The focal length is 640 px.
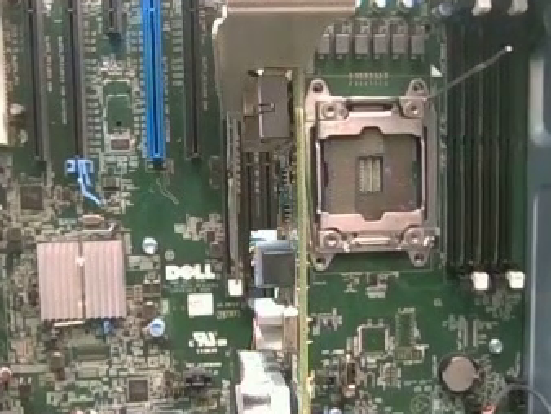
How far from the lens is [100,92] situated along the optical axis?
0.34 metres

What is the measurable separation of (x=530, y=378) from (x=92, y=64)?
299 millimetres

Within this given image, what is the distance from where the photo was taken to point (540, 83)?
1.210 feet

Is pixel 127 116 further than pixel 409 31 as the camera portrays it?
No

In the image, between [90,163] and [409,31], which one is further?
[409,31]

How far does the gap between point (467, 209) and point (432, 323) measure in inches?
2.63

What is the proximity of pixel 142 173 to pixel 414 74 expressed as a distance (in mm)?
158

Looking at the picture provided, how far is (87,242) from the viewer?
13.20 inches

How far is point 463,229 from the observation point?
0.37 metres

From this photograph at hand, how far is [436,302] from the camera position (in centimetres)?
36.6

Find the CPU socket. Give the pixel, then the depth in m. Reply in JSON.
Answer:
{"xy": [369, 176], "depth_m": 0.358}

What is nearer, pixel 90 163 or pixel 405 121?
pixel 90 163

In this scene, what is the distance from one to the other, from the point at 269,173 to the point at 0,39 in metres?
0.15

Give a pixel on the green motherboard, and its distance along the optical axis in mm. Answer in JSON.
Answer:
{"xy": [124, 202], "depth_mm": 341}

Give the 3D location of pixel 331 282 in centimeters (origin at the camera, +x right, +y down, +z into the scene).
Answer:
(3.1, 4.3, 35.8)

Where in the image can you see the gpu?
[268, 413]

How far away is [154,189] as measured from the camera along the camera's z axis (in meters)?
0.34

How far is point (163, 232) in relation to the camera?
1.129 ft

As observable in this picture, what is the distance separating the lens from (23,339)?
1.089ft

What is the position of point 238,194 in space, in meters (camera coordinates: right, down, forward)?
(-0.020, -0.006, 0.347)
